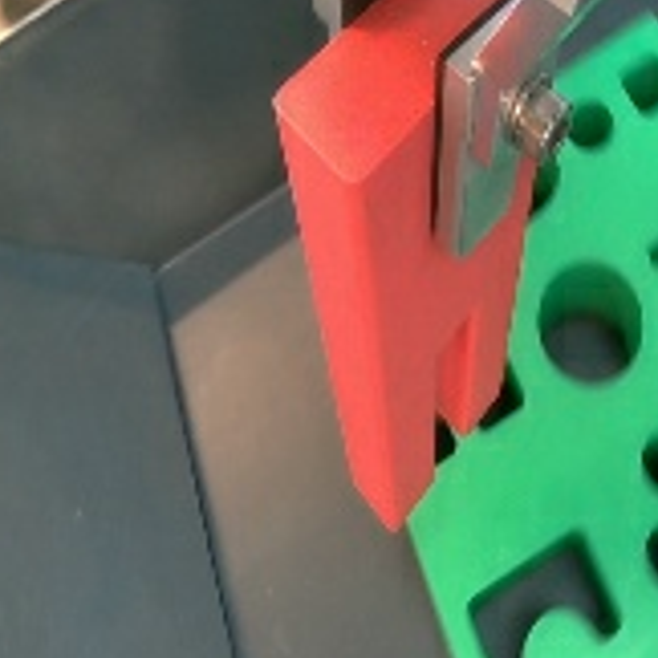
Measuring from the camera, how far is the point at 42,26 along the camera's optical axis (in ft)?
1.168

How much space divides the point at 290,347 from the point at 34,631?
179 mm

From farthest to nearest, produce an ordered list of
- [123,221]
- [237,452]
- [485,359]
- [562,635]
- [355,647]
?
[123,221]
[237,452]
[355,647]
[562,635]
[485,359]

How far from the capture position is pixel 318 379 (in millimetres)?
404

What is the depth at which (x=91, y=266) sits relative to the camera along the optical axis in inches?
17.31

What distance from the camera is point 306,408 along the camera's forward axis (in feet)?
1.314

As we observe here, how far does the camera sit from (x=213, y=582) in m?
0.379

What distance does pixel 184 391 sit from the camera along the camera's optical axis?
0.429 metres

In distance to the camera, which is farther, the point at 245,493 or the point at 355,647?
the point at 245,493

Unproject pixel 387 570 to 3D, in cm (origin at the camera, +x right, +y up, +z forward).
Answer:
(3.4, -10.2, 35.9)

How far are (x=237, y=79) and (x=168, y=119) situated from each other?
0.047 metres

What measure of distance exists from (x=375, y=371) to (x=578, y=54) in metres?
0.334

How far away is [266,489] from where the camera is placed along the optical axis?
393 millimetres

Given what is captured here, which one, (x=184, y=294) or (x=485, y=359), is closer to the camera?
(x=485, y=359)

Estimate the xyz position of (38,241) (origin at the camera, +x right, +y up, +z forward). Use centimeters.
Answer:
(-18.6, 4.3, 42.5)

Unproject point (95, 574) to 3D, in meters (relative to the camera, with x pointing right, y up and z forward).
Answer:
(-0.123, -0.098, 0.355)

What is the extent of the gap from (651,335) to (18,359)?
13.92 inches

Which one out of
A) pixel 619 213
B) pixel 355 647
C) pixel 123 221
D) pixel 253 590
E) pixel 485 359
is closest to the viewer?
pixel 485 359

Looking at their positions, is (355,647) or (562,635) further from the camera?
(355,647)

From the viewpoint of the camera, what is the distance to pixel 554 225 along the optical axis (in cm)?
33.5

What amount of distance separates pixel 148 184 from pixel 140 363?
0.288ft

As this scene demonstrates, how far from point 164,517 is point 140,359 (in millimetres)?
83

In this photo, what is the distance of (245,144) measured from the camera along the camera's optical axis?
42.8 cm
